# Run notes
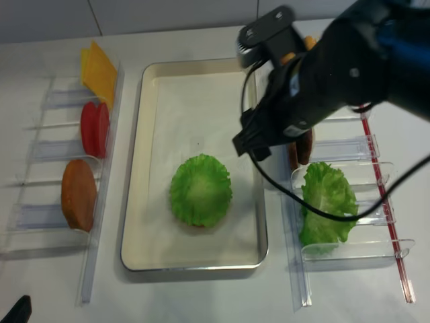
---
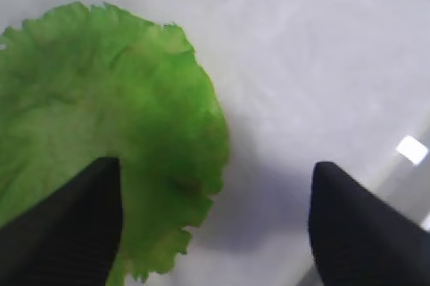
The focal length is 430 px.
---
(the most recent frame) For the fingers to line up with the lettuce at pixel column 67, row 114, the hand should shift 61 millimetres left.
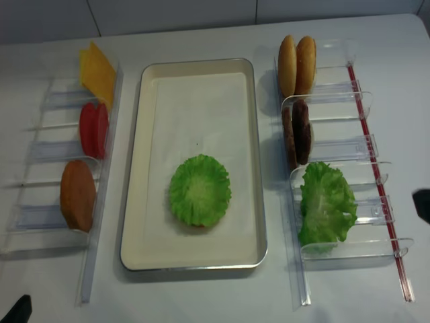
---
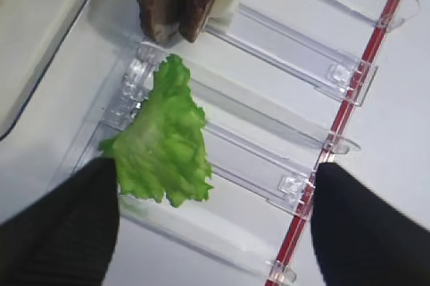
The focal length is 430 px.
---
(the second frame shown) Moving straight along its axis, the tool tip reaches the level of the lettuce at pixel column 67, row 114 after 55 millimetres.
